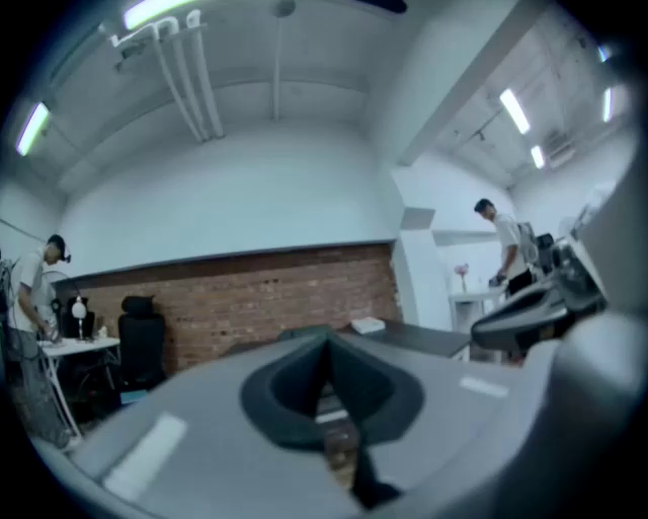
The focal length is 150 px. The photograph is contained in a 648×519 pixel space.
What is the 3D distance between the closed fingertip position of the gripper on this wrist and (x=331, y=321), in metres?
1.118

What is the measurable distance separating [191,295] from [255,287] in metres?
0.551

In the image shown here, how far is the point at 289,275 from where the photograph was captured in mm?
1166

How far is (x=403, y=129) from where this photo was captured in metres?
1.078

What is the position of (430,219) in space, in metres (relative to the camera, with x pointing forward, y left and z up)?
(1.260, -1.012, 0.388)

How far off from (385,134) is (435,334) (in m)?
1.877

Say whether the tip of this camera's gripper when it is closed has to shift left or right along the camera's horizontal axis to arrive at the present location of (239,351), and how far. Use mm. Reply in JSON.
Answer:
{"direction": "left", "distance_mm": 544}

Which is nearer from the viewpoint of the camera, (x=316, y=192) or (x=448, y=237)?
(x=316, y=192)

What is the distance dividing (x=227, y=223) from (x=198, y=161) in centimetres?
87.4

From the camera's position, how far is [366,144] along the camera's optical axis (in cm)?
156.3

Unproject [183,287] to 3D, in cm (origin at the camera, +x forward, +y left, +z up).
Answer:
(96.9, 115.0, -22.4)

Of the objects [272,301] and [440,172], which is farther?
[440,172]

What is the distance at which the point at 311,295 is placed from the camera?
116.2 cm

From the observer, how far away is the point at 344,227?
1204 millimetres

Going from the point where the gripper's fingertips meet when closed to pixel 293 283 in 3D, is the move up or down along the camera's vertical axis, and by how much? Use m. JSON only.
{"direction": "down", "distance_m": 0.128}

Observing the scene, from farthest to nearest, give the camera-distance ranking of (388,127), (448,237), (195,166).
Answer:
1. (448,237)
2. (388,127)
3. (195,166)

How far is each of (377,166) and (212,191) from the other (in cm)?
165.7

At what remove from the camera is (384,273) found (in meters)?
1.329

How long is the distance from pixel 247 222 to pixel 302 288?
656 millimetres

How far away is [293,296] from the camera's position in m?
1.133

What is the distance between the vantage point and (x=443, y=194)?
161.8 cm

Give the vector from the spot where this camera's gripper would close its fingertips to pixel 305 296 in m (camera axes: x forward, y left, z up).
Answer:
(1.042, 0.160, -0.230)

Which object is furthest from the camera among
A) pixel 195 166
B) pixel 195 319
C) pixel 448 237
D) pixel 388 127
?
pixel 448 237

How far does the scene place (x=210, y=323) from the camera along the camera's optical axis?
95.5cm

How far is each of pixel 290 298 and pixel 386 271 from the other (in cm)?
87.6

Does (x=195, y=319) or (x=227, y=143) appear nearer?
(x=195, y=319)

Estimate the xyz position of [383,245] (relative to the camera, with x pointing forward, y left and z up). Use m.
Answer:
(1.394, -0.555, 0.135)
